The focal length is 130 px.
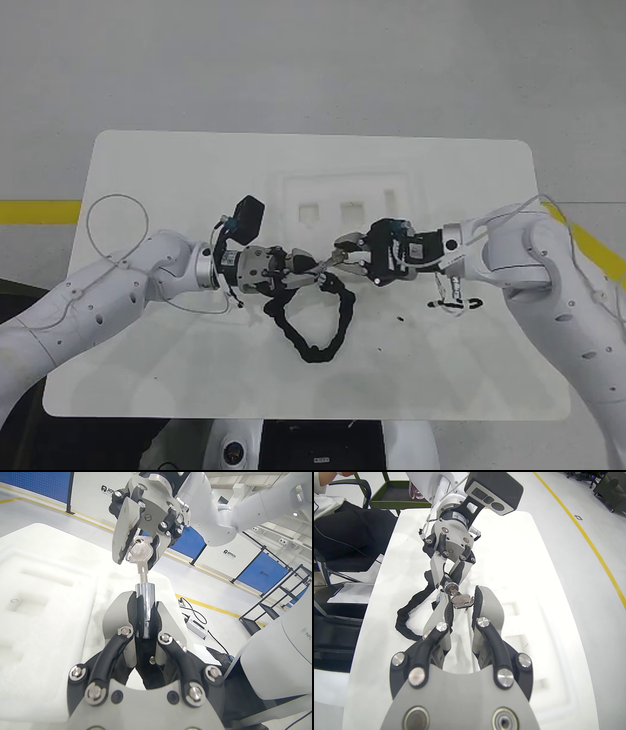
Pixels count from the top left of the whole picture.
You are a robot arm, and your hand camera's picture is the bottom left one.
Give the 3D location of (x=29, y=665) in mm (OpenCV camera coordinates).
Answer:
(-156, 79, 140)

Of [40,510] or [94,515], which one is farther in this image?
[94,515]

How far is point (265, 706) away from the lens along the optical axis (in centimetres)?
37.7

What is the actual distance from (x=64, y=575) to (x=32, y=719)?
0.872ft

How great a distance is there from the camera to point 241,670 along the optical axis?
1.920ft

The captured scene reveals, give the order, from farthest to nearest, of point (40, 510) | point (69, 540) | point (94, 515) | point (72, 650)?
point (94, 515), point (40, 510), point (69, 540), point (72, 650)

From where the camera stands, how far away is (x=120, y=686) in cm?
5.9

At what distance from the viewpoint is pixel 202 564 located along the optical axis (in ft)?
11.076

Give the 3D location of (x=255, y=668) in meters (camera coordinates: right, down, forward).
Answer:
(0.297, 0.199, 0.387)

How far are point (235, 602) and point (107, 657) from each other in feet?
10.445

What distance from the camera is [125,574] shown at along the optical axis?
491mm

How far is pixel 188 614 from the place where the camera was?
1.616m

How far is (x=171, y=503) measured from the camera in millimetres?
165

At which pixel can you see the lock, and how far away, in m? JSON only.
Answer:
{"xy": [145, 605], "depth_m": 0.120}

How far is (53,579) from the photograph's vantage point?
0.261 m

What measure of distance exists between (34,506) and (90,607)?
2.927 meters

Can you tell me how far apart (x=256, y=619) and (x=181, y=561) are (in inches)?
75.06

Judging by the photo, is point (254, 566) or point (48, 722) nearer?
point (48, 722)

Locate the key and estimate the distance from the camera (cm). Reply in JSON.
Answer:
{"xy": [140, 552], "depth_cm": 13.2}
